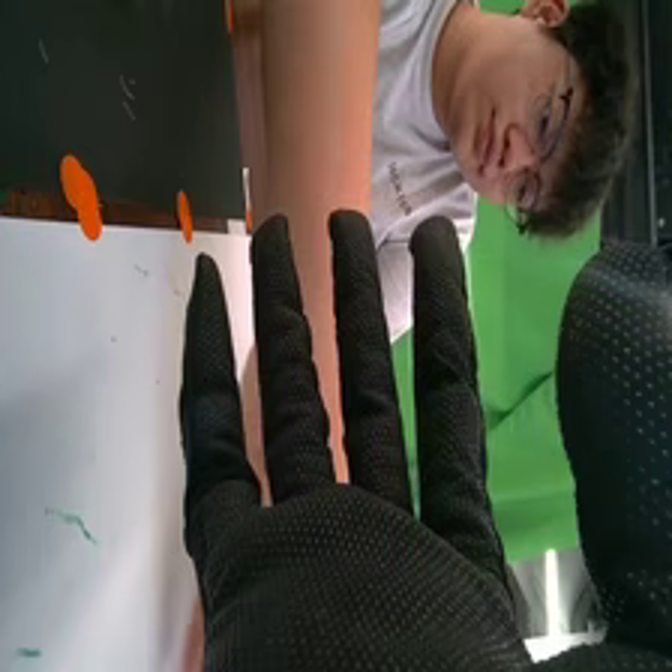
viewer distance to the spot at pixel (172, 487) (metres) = 0.197
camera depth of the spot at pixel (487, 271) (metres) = 1.366
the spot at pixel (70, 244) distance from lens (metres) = 0.141
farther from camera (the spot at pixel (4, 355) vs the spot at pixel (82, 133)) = spot at pixel (82, 133)
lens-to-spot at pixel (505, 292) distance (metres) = 1.362
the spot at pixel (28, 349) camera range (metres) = 0.122
